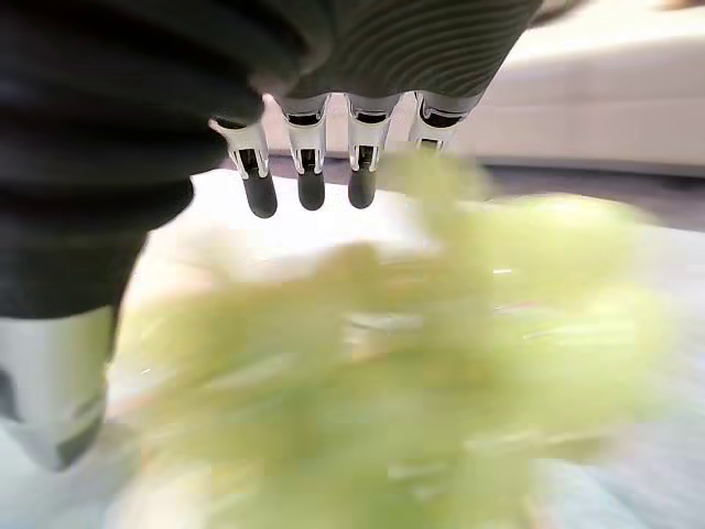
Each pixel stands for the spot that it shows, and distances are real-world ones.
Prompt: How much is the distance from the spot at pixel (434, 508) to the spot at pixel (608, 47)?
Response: 1028 millimeters

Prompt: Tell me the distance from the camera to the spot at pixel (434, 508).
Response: 109 millimeters

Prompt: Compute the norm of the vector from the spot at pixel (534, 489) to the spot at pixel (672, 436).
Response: 59 millimeters

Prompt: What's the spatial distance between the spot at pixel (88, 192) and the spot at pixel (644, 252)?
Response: 225 millimeters

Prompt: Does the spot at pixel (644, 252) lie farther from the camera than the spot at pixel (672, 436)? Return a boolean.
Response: true

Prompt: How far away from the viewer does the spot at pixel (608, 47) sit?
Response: 752 millimeters

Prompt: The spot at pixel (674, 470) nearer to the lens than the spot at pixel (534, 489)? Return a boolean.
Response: false

